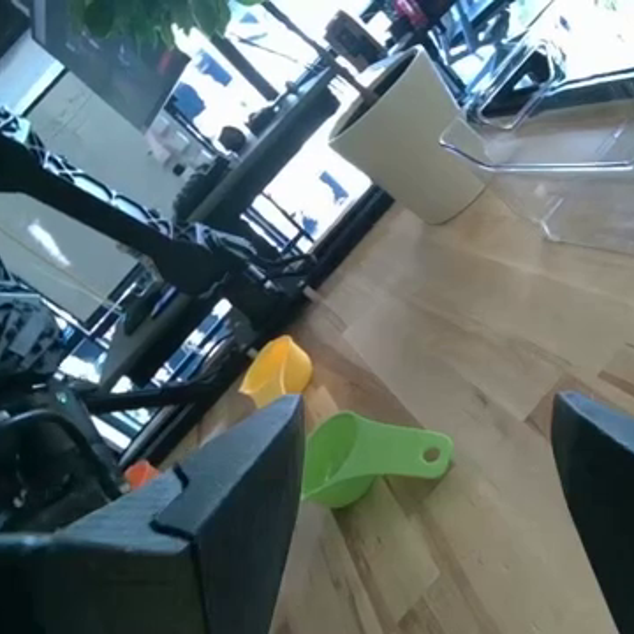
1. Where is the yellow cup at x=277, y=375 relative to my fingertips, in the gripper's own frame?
It's 10.9 cm left, 18.3 cm down and 38.7 cm forward in the gripper's frame.
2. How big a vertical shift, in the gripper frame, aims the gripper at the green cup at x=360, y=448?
That's 15.1 cm down, gripper frame.
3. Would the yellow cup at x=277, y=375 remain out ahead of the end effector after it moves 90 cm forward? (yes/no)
No
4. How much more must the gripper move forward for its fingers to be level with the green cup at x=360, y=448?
21.9 cm in the pointing direction.
